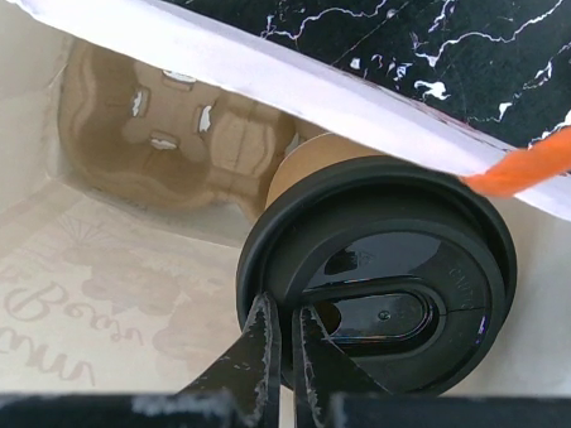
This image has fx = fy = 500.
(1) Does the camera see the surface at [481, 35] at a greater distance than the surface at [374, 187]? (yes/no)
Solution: Yes.
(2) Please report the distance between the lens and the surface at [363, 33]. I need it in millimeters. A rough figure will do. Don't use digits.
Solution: Three hundred seventeen millimetres.
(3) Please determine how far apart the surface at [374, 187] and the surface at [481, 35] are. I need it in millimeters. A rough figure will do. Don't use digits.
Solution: Two hundred twenty-nine millimetres.
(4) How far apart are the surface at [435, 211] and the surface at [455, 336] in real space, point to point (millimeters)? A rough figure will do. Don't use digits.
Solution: Forty-one millimetres.
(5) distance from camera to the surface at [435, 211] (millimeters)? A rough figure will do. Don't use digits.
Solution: One hundred thirty-four millimetres.
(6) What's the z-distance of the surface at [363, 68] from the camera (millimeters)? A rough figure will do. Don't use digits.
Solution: Three hundred twenty-four millimetres.
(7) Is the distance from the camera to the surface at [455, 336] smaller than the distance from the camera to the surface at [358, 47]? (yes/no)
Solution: Yes.
